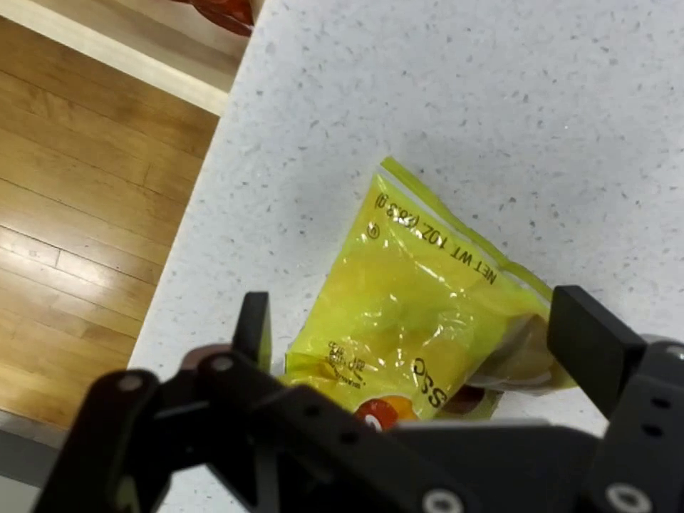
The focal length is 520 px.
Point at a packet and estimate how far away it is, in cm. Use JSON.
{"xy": [426, 305], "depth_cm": 19.0}
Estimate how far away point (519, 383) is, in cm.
19.8
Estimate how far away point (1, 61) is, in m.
1.139
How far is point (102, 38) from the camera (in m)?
0.237
